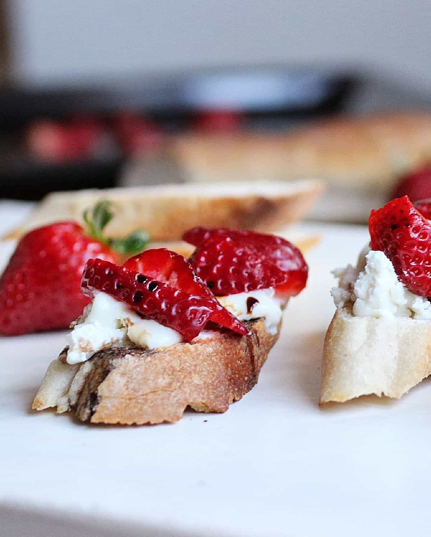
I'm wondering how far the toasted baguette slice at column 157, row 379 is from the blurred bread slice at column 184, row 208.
~0.164 metres.
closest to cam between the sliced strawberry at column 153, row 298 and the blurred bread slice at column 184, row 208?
The sliced strawberry.
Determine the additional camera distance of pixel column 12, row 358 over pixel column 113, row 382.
~0.046 metres.
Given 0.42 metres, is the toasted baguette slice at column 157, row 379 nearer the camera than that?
Yes.
